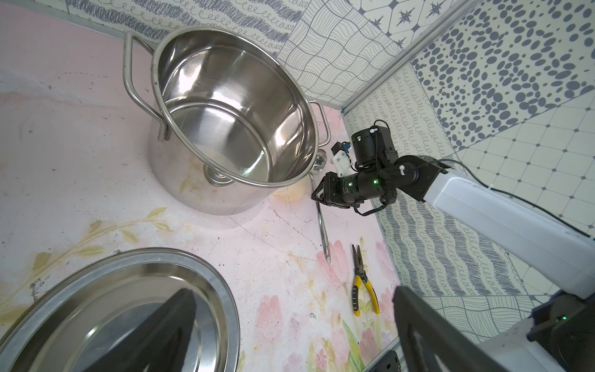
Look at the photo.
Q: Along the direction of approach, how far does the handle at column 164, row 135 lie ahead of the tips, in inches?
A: 7.7
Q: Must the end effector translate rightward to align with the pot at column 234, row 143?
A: Nope.
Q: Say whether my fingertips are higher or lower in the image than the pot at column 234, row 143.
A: Lower.
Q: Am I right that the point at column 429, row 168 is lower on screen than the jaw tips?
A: Nope.
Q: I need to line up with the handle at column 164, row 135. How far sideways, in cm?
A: left 16.3
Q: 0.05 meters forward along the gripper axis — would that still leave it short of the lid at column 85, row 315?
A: Yep.
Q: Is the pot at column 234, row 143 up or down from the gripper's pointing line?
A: down
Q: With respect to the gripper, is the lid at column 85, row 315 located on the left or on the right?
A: left
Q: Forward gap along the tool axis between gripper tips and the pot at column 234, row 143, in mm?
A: 399
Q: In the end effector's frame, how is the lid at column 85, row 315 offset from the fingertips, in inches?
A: left 9.8, down 6.3, forward 3.6
